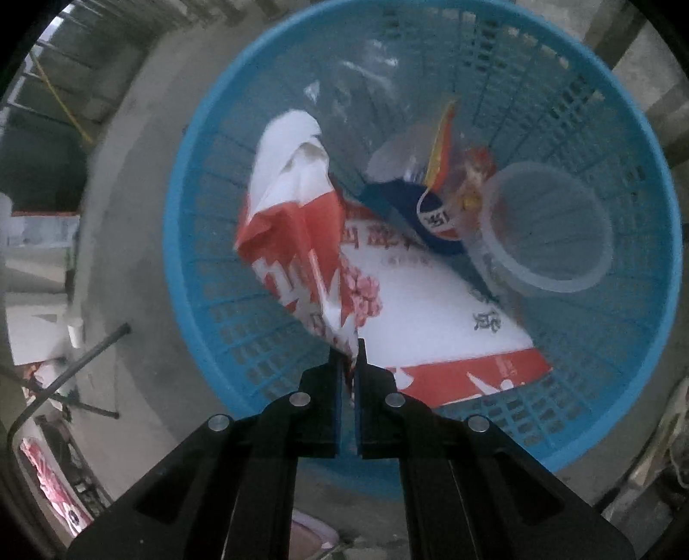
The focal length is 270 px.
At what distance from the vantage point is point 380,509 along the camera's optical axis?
0.212m

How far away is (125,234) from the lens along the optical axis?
0.871 ft

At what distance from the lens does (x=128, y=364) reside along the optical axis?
0.270 m

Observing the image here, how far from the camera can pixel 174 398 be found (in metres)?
0.253

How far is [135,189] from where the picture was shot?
26.1cm

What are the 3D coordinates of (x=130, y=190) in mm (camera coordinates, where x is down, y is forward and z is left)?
(-130, 261, 302)

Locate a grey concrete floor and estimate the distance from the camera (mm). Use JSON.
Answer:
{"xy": [125, 258], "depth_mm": 265}

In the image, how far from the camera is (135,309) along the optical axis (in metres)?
0.262

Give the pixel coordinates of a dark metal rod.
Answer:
(72, 370)

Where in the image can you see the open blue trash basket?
(202, 301)

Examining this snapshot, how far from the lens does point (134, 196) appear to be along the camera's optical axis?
26.2 centimetres

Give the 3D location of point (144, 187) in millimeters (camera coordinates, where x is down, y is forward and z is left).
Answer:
(-128, 262, 271)

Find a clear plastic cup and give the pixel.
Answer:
[547, 228]

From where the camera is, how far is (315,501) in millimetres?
219

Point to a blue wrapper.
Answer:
(413, 211)
